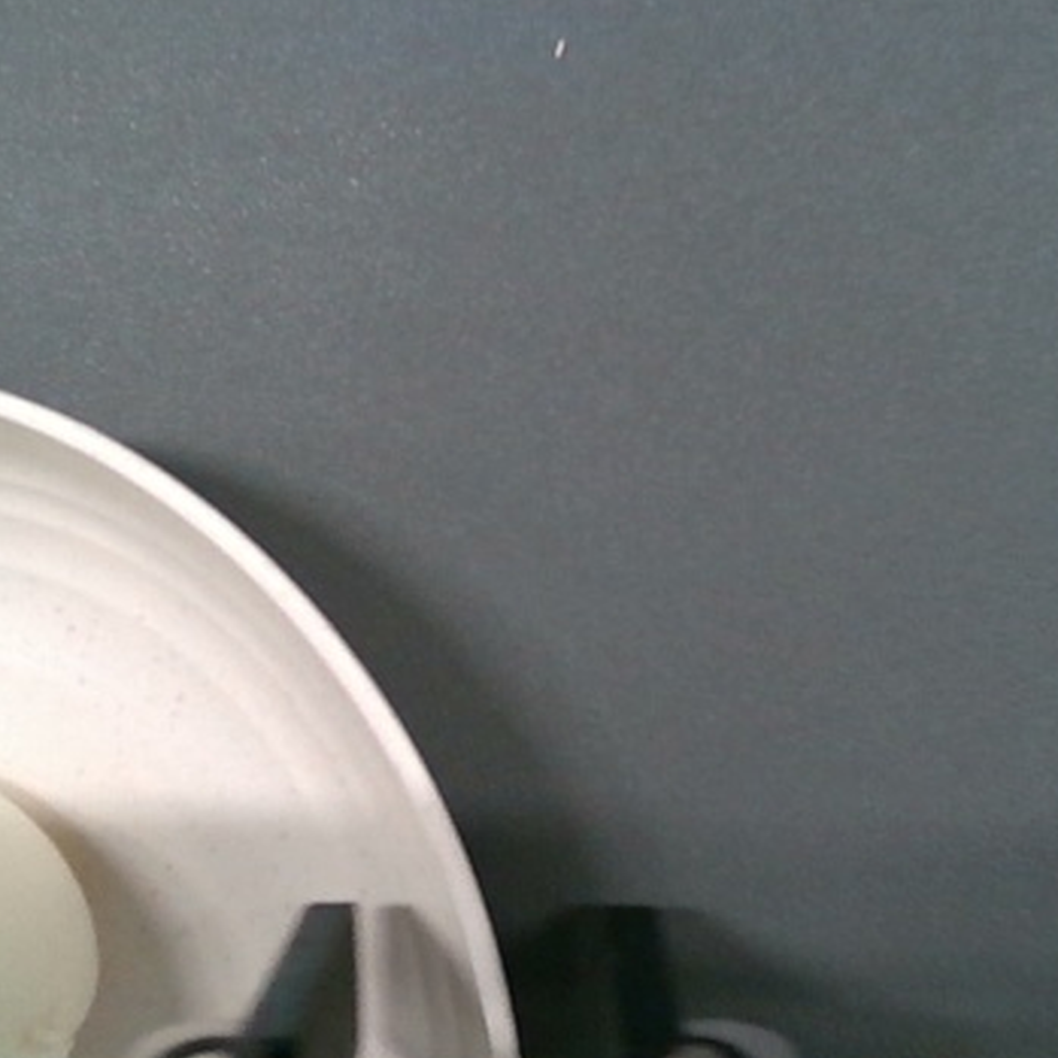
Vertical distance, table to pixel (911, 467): 0 millimeters
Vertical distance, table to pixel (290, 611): 21 millimeters
